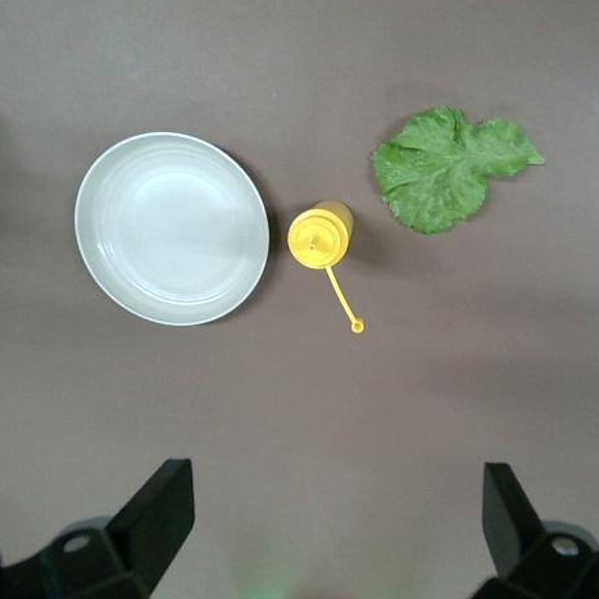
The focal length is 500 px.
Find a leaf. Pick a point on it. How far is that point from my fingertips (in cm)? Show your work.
Where the fingertips would meet: pixel (342, 474), depth ≈ 16.4 cm
Leaf: pixel (436, 168), depth ≈ 50.5 cm
Forward = object depth - fingertip depth = 50.5 - 16.4 = 34.1 cm
Right of the fingertips ≈ 7.3 cm
Down from the fingertips ≈ -18.7 cm
Distance = √(forward² + right² + down²) = √(34.1² + 7.3² + (-18.7)²) = 39.6 cm
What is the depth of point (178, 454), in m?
0.595
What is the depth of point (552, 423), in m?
0.584
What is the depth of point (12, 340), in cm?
55.8
